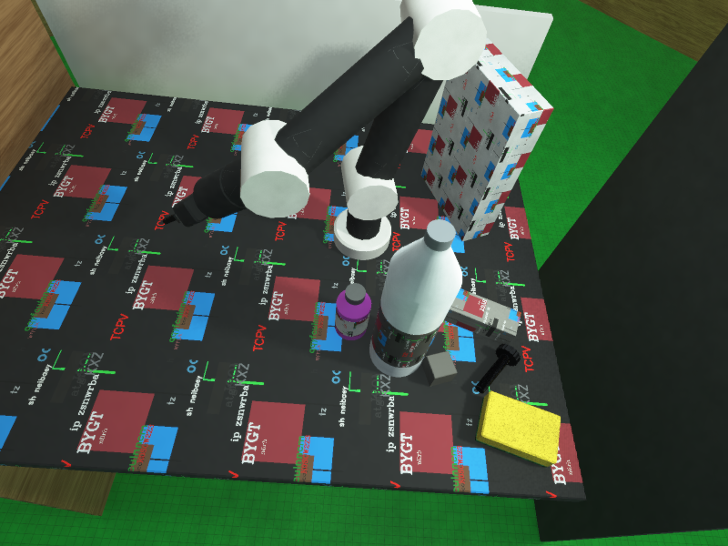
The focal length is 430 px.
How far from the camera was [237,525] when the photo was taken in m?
1.315

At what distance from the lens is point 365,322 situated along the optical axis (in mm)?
673

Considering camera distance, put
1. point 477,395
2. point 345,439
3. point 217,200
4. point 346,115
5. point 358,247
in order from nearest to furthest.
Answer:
point 346,115, point 217,200, point 345,439, point 477,395, point 358,247

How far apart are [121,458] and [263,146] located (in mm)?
456

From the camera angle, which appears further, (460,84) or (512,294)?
(512,294)

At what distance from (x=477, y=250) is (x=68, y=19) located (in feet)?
3.224

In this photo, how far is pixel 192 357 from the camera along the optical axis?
66.9cm

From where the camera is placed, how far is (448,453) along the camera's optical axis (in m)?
0.624

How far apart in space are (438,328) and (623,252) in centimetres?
75.9

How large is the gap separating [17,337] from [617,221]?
1.283 meters

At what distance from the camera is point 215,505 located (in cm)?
133.8

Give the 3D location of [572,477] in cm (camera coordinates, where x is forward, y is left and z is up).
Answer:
(62.1, -29.9, -29.3)

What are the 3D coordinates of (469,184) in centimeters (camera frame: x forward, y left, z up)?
(76.6, -18.6, 15.7)

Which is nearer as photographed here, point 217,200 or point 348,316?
point 217,200

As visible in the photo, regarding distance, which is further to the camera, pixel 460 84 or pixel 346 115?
pixel 460 84

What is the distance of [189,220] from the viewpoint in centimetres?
61.5

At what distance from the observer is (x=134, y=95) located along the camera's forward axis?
3.269 feet

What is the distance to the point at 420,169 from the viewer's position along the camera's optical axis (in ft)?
3.095

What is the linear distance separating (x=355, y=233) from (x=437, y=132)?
256mm

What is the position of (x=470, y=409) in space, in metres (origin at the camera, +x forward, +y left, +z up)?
(0.662, -0.162, -0.209)

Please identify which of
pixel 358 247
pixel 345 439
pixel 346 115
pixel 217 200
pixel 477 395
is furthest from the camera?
pixel 358 247

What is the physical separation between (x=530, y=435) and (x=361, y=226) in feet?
1.363

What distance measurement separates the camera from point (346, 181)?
0.685m
